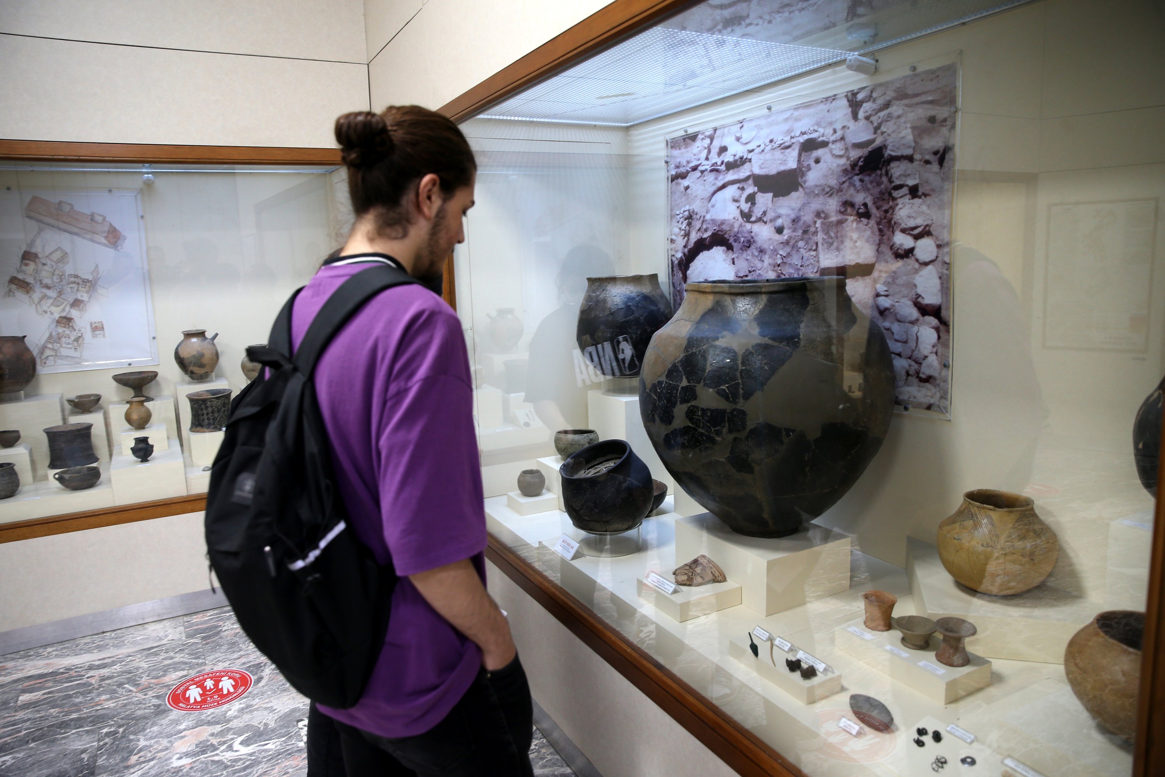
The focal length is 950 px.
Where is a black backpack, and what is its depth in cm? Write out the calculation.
Pixel: (297, 516)
Endpoints: (290, 300), (311, 698)
Apparent size = √((311 − 290)² + (698 − 300)²) = 399 px
Real size ≈ 48.4 cm
Depth = focal length × real size / apparent size = 950 × 48.4 / 399 = 115.2 cm
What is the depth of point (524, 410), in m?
2.59
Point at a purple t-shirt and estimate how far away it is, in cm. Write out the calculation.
Pixel: (403, 482)
Endpoints: (365, 262), (428, 727)
Apparent size = √((428 − 365)² + (727 − 262)²) = 469 px
Real size ≈ 57.1 cm
Depth = focal length × real size / apparent size = 950 × 57.1 / 469 = 115.7 cm
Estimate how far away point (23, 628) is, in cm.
287.2
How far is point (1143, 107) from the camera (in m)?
1.06
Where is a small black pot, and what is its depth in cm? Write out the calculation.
Pixel: (606, 487)
Endpoints: (577, 451), (636, 525)
Apparent size = √((636 − 577)² + (525 − 451)²) = 95 px
Real size ≈ 20.9 cm
Depth = focal length × real size / apparent size = 950 × 20.9 / 95 = 209.0 cm
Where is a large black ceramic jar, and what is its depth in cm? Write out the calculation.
Pixel: (768, 398)
Endpoints: (728, 524), (805, 280)
Apparent size = √((805 − 728)² + (524 − 280)²) = 256 px
Real size ≈ 42.8 cm
Depth = focal length × real size / apparent size = 950 × 42.8 / 256 = 158.8 cm
